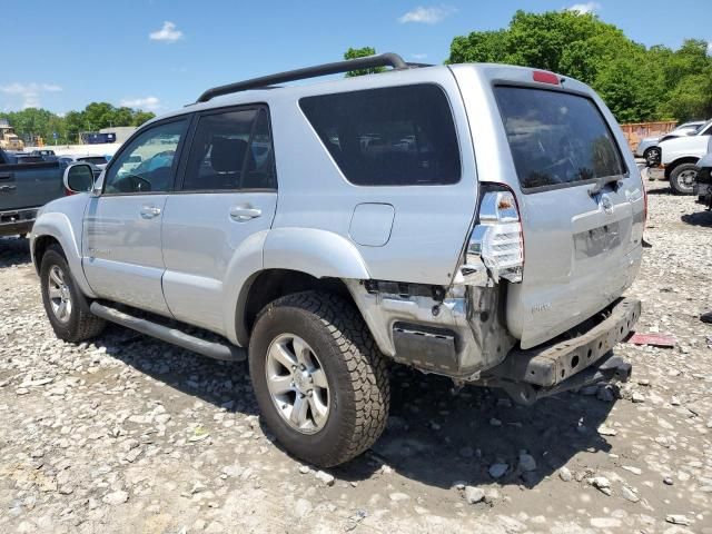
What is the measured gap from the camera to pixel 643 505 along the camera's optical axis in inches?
111

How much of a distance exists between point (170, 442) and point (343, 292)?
4.82 feet

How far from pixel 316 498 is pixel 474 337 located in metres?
1.20

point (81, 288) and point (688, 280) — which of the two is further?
point (688, 280)

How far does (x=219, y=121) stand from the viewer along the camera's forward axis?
3.70 m

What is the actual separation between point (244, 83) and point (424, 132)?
168 centimetres

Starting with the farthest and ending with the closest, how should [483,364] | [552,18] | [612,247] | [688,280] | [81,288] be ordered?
[552,18]
[688,280]
[81,288]
[612,247]
[483,364]

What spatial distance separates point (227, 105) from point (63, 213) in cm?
224

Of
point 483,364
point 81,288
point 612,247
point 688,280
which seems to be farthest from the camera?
point 688,280

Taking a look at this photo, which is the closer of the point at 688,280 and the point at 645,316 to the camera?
the point at 645,316

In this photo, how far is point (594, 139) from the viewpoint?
342 centimetres

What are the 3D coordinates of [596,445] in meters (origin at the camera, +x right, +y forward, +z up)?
(1.37, 3.35, -1.01)

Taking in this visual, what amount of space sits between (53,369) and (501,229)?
3.94 meters

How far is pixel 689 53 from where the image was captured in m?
65.4

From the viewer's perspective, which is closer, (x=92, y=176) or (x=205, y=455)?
(x=205, y=455)

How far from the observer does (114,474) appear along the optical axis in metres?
3.23

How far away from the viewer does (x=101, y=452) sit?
346 cm

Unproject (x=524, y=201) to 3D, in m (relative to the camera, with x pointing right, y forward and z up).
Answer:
(0.72, 2.51, 0.28)

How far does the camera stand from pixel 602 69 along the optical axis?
48.9 m

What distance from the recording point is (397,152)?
109 inches

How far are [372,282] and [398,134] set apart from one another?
71cm

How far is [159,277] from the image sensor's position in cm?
395

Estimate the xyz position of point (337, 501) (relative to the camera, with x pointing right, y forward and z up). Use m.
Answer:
(-0.09, 2.93, -1.16)
